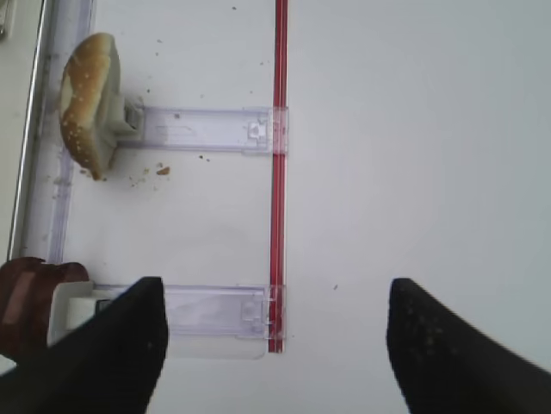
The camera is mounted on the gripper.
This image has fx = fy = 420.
> Distance between end-effector fingertips and the red strip at (280, 79), in mm?
263 mm
